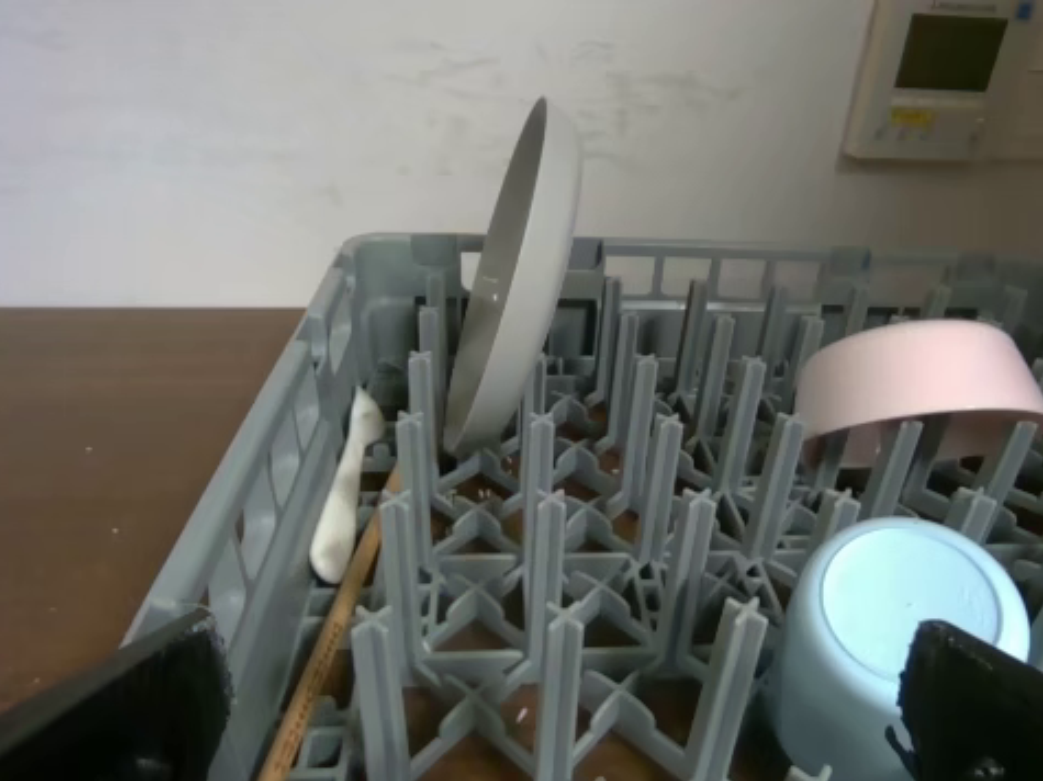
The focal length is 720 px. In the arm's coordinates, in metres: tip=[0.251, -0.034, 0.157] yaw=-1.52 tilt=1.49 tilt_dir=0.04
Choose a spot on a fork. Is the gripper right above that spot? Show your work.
Fork: pixel (341, 510)
Going straight down, the gripper lands: below the image
Error right in the image: about -0.098 m
Error up in the image: about 0.196 m
Image right, in the arm's axes = (cos(yaw), sin(yaw)) = (cos(-1.52), sin(-1.52)) = (0.051, -0.999)
Image up, in the arm's axes = (-sin(yaw), cos(yaw)) = (0.999, 0.051)
Move = error right * image right + error up * image up = -0.098 * (0.051, -0.999) + 0.196 * (0.999, 0.051) = (0.191, 0.108) m
Goal = tip + move = (0.251, -0.034) + (0.191, 0.108) = (0.442, 0.074) m
Length of the move = sqrt(0.191^2 + 0.108^2) = 0.219 m
Lined up (within 0.02 m)? 0.219 >= 0.02, so no
